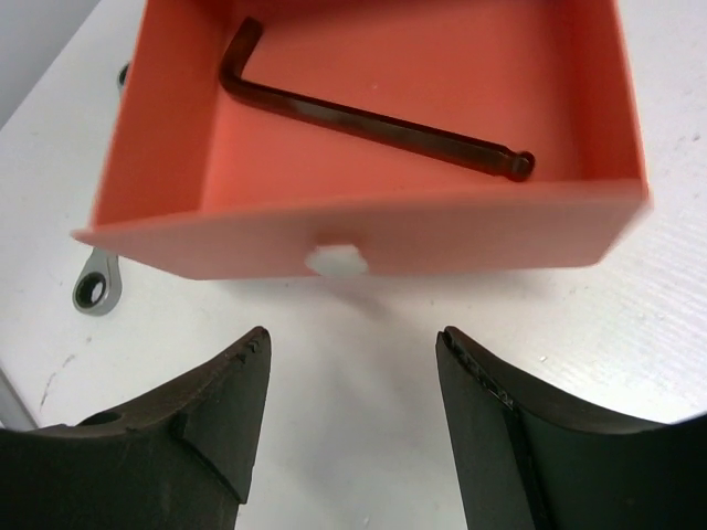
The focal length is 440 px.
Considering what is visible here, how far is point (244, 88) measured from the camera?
0.751ft

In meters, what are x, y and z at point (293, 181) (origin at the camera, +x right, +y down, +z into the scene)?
(-0.032, -0.042, 0.213)

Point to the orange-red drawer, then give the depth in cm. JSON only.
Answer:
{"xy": [363, 226], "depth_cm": 13.8}

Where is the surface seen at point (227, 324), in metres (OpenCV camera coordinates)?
(-0.088, 0.037, 0.288)

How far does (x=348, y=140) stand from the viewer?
8.32 inches

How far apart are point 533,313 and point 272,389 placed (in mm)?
158

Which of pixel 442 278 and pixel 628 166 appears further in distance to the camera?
pixel 442 278

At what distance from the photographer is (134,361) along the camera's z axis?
0.302 metres

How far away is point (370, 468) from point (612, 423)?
0.191 metres

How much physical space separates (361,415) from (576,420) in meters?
0.187

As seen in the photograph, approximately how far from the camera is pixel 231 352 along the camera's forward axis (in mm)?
118

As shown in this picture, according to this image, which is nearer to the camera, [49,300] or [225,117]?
[225,117]

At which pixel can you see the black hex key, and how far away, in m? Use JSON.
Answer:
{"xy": [363, 120], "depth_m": 0.204}

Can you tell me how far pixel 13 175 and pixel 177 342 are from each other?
268 millimetres

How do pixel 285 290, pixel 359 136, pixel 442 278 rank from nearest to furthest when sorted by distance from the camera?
1. pixel 359 136
2. pixel 442 278
3. pixel 285 290

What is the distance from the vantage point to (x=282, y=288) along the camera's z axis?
284 mm

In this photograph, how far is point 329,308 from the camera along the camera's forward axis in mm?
270

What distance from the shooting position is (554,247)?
14.7 centimetres

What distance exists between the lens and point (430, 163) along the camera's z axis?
19.6 cm
